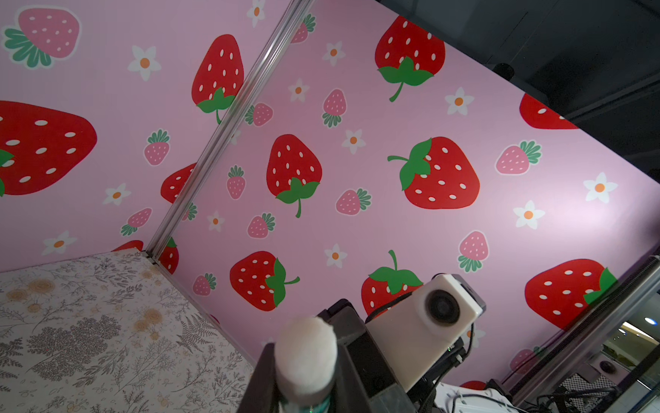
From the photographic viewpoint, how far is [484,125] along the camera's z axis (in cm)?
62.2

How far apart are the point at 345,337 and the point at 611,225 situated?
0.712m

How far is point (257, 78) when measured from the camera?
702 mm

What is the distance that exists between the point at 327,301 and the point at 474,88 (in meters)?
0.618

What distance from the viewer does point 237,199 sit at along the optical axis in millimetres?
738

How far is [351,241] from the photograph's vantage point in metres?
0.679

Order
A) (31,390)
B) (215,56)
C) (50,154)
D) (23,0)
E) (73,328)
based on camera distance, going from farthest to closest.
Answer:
(215,56), (73,328), (50,154), (31,390), (23,0)

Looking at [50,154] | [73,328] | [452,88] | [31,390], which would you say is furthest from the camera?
[452,88]

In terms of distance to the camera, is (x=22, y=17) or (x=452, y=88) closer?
(x=22, y=17)

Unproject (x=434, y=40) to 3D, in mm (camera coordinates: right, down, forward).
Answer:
(253, -379, 639)

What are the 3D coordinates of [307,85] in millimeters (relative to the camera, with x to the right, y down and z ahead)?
(-66, -312, 698)

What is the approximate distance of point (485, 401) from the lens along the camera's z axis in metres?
0.409

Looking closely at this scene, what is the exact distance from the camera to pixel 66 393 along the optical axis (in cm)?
38.1

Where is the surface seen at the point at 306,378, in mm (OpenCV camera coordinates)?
(-7, 43, 67)

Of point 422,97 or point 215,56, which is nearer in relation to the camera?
point 215,56

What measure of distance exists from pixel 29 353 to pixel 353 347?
0.577 meters

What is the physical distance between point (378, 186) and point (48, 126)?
0.660m

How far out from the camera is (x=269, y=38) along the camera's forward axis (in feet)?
2.259

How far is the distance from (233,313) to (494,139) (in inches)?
32.28

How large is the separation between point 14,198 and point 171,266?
0.427 m

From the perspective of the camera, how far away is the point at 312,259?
0.699 m

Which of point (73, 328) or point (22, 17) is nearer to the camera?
point (22, 17)

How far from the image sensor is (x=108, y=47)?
0.405 meters
